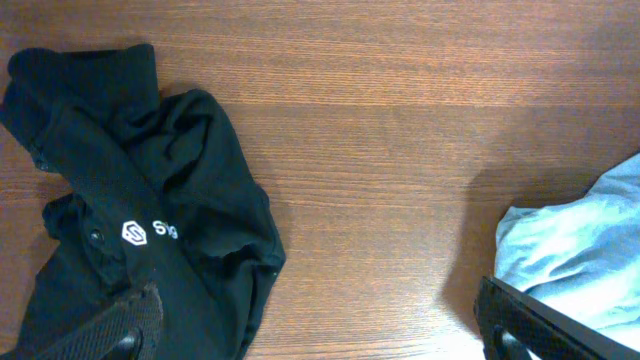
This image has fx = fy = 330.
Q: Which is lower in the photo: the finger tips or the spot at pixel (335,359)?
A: The spot at pixel (335,359).
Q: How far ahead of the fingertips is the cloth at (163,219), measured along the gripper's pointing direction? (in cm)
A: 15.5 cm.
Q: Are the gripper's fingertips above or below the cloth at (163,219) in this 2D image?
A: Below.
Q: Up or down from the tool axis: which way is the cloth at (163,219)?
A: Down.
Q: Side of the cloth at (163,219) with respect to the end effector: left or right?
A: Left.
